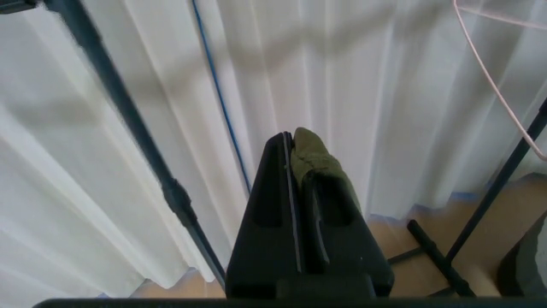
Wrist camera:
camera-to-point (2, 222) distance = 695 millimeters
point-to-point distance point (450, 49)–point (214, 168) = 689 millimeters
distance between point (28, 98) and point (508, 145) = 1469 millimeters
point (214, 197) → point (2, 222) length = 545 millimeters
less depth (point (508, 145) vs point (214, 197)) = Point (214, 197)
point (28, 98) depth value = 521 millimeters
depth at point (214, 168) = 784 millimeters
